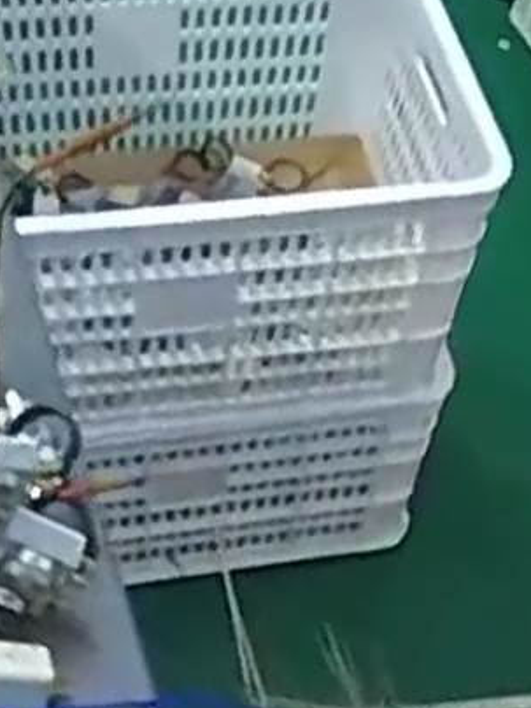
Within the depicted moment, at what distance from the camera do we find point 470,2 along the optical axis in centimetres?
200.7

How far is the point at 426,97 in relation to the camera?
1.122m

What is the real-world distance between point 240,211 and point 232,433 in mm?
324

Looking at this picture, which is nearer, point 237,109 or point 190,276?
point 190,276

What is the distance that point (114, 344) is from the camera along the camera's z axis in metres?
1.066

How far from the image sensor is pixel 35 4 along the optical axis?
3.786 feet

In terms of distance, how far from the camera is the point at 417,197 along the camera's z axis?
972mm

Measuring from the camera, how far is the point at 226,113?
1299 millimetres

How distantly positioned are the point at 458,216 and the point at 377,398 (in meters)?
0.251

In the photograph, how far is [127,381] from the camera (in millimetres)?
1108

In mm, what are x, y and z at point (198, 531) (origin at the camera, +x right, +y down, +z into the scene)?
(-70, 183, 1335)

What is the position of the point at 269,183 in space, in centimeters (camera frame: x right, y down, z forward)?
(0.4, -18.0, 131.1)

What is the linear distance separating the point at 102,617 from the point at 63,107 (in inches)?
29.13

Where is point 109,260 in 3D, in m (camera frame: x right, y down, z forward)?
(-0.123, -0.074, 0.982)

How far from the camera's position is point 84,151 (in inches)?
50.87

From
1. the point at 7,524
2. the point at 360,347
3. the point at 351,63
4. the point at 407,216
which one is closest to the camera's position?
the point at 7,524

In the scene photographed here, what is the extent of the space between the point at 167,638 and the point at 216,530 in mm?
132

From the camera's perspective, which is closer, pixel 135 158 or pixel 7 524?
pixel 7 524

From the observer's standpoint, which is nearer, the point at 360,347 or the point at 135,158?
the point at 360,347

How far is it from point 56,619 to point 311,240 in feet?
1.520

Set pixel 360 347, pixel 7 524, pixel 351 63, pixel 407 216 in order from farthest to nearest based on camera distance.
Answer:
pixel 351 63
pixel 360 347
pixel 407 216
pixel 7 524

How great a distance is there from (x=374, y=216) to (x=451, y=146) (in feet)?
0.480

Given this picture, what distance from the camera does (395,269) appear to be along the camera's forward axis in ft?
3.417
